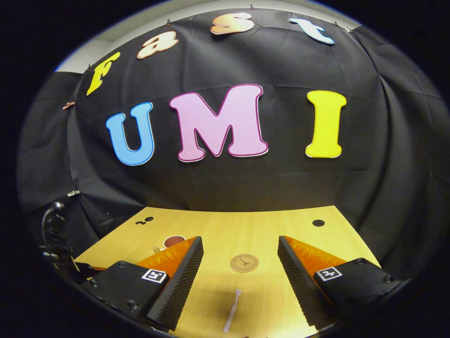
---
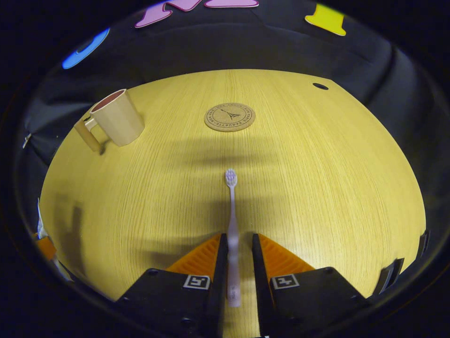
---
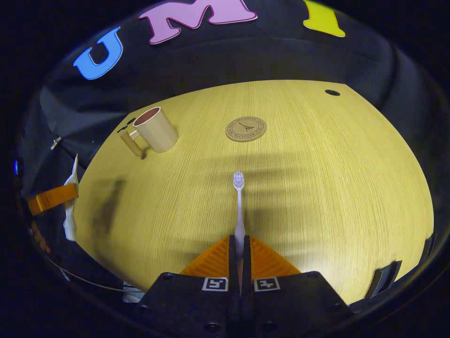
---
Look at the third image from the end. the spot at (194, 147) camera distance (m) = 0.569
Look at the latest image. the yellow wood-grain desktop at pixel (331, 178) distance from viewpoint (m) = 0.197
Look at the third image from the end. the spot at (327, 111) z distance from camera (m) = 0.432
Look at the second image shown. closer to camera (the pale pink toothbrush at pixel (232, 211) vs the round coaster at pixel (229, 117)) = pale pink toothbrush
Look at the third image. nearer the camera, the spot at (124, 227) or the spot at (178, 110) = spot at (124, 227)
